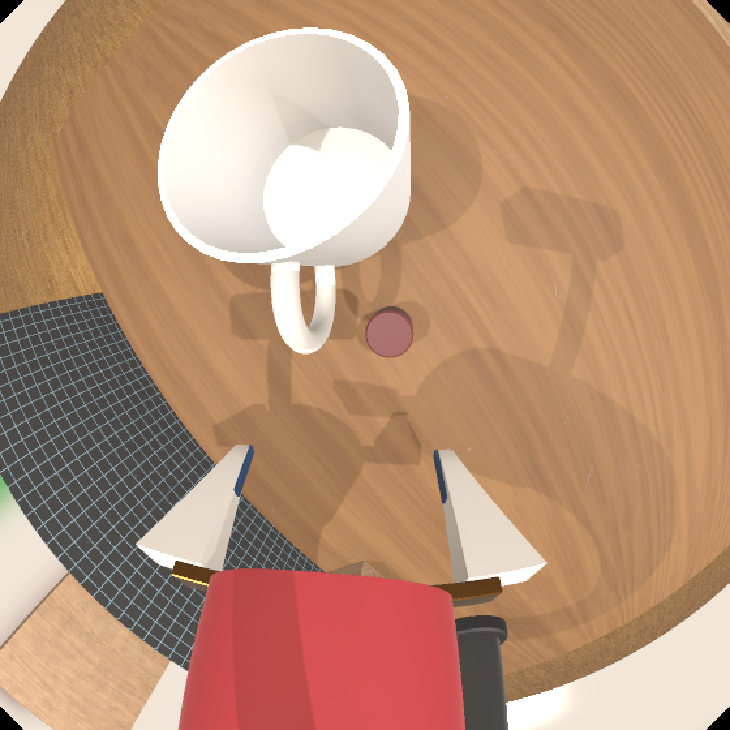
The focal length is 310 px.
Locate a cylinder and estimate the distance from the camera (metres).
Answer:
(390, 331), 0.151 metres

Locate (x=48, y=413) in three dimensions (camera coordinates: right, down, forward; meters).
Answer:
(-0.510, 0.079, 0.311)

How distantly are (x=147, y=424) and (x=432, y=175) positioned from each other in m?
0.616

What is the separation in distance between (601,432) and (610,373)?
4.4cm

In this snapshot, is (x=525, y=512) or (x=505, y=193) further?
(x=525, y=512)

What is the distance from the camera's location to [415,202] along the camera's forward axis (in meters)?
0.152

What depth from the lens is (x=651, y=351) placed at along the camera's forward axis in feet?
0.491

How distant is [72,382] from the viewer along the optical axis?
1.238 feet

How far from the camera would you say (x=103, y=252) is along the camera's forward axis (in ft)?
0.611

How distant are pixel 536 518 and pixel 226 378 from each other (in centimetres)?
25.5

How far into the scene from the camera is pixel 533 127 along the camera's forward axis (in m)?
0.125

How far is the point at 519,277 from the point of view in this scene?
15.4cm

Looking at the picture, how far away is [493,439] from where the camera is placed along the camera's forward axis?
0.184 meters

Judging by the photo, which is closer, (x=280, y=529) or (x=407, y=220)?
(x=407, y=220)

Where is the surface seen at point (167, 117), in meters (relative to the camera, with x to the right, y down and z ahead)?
(-0.150, -0.187, 0.148)

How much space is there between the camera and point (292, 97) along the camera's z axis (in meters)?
0.102

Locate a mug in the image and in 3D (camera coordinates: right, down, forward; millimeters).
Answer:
[291,164], at (-42, -115, 150)

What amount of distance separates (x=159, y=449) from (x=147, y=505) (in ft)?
0.392
